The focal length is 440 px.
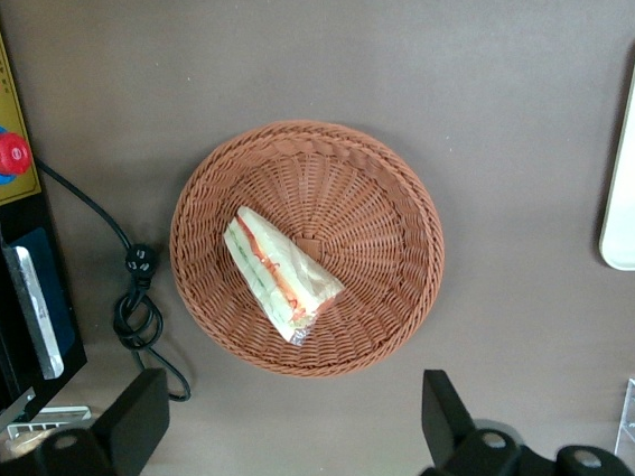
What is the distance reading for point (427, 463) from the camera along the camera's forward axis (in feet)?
2.028

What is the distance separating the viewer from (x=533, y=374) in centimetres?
56.0

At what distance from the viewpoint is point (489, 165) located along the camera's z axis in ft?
1.562

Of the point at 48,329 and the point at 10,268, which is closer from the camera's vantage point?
the point at 10,268

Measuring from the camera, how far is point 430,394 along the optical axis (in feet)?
0.436

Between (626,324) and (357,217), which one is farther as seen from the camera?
(626,324)

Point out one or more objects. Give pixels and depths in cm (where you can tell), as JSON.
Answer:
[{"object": "sandwich", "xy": [278, 273], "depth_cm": 43.5}, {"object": "basket", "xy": [384, 208], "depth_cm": 48.9}, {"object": "loose cable", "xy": [138, 298]}]

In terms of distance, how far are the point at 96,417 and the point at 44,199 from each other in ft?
1.049

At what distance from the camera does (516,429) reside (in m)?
0.590

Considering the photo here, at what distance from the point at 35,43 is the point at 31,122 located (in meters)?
0.085

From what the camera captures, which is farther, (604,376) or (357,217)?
(604,376)

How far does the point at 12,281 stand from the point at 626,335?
28.06 inches

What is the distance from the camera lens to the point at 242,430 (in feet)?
2.034

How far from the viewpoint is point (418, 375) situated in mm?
571

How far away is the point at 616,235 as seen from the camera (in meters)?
0.489

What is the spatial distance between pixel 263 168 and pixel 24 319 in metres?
0.303

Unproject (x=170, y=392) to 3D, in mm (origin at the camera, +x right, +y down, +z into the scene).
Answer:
(-203, 214, 606)

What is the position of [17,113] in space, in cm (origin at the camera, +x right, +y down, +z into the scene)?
(-32.3, -13.4, 47.5)
